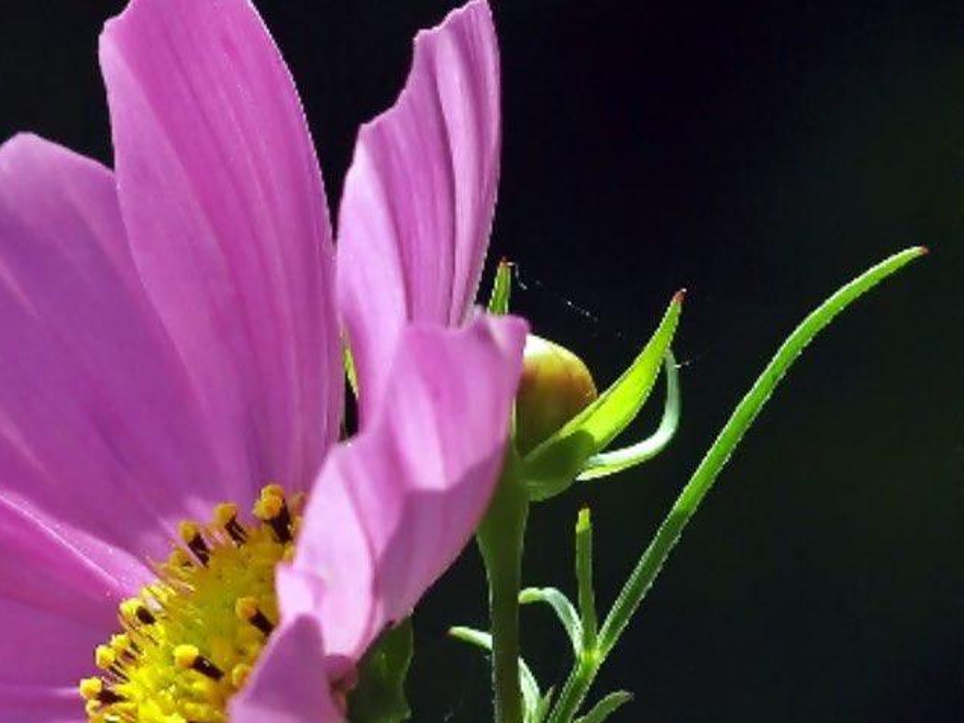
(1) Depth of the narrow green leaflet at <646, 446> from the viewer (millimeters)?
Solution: I'd estimate 152mm.
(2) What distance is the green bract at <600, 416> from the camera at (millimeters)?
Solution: 151mm, roughly.
